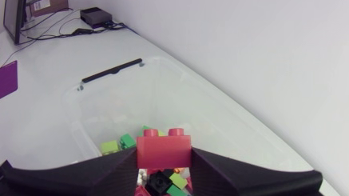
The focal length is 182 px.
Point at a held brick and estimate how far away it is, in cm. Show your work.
Pixel: (164, 147)
Endpoints: (163, 135), (164, 169)
Size in the image = sqrt((164 - 163)^2 + (169 - 135)^2) = 34 px
True size ≈ 2.0 cm
Distance from the camera = focal length * true size / size in the image = 182 * 2.0 / 34 = 10.7 cm
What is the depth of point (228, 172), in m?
0.055
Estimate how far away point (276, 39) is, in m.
0.363
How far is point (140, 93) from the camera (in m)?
0.329
